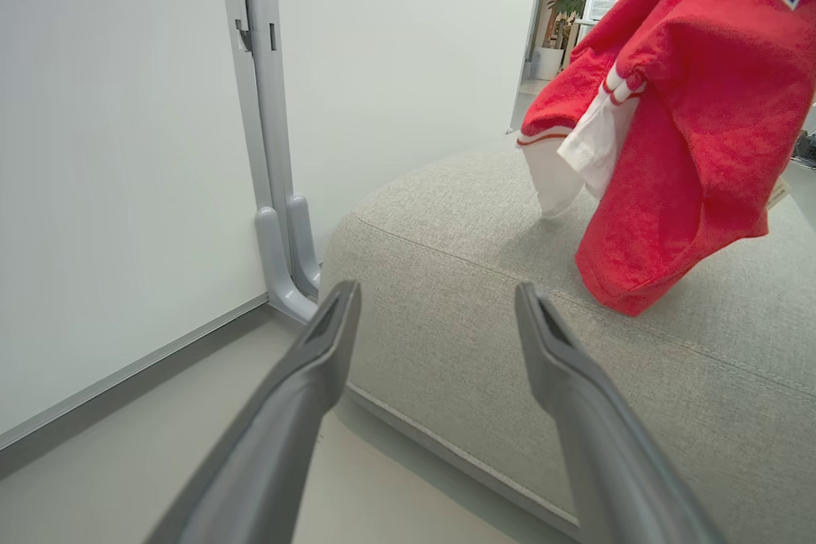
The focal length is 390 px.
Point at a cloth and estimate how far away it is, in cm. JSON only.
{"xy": [667, 117], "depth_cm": 23.5}
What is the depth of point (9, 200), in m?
0.366
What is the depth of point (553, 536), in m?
0.468
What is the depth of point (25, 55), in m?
0.338
